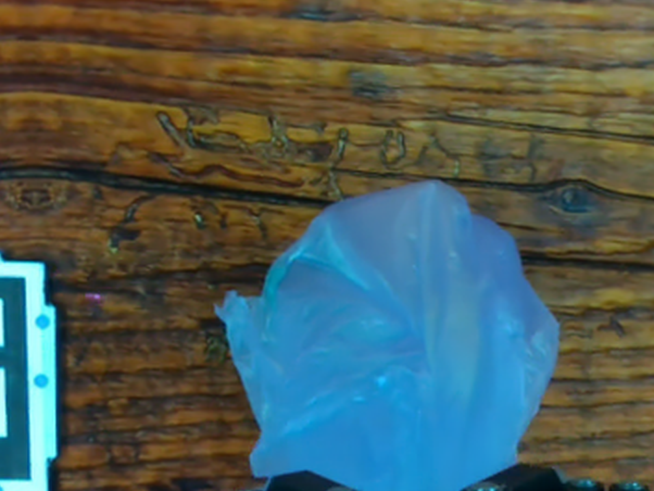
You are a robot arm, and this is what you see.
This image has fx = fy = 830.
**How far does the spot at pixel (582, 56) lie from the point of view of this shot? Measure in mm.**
Its depth is about 599 mm.

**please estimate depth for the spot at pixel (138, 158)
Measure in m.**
Its depth is about 0.622 m.

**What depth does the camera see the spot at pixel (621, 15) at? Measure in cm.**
Estimated at 59.5 cm.

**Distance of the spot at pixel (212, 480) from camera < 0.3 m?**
No.

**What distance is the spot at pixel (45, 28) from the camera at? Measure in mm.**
Its depth is about 615 mm.

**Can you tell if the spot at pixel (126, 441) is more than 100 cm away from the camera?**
No.

